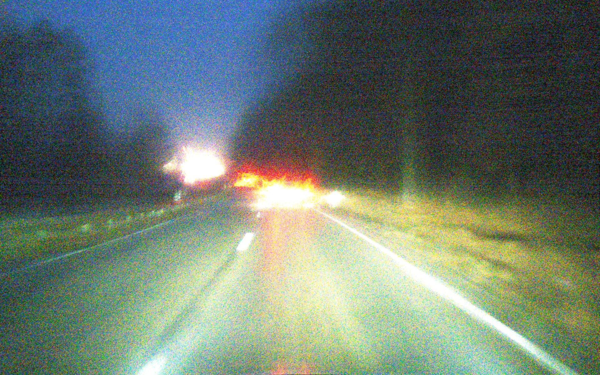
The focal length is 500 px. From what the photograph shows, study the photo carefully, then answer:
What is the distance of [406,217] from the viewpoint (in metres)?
20.2

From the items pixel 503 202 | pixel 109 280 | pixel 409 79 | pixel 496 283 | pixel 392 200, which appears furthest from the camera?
pixel 392 200

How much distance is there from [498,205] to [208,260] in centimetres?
1189

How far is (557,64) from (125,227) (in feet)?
48.7

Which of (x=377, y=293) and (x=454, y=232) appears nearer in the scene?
(x=377, y=293)

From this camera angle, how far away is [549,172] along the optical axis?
16.3 m

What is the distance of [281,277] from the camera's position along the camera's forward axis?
863 centimetres

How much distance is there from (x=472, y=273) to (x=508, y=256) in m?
2.09

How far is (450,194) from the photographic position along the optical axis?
70.7 feet

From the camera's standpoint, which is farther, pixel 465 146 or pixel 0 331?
pixel 465 146

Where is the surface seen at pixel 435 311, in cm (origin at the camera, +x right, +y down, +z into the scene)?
(169, 157, 653)

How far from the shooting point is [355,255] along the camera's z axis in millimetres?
11466

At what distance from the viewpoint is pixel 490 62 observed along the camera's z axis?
1675 cm

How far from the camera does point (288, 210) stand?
2777 centimetres

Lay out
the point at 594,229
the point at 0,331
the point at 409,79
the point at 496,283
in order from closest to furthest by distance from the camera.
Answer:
the point at 0,331, the point at 496,283, the point at 594,229, the point at 409,79

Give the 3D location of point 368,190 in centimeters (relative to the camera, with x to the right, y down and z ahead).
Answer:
(466, 45, 3698)

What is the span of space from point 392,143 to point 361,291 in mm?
21742

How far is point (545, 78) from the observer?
53.7 ft

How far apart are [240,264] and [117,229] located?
31.3 ft

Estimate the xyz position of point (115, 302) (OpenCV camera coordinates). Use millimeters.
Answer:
(-2553, 1511, 6796)

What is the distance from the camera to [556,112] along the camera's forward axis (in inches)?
551

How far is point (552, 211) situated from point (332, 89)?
24.9 metres

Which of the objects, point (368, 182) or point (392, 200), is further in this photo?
point (368, 182)
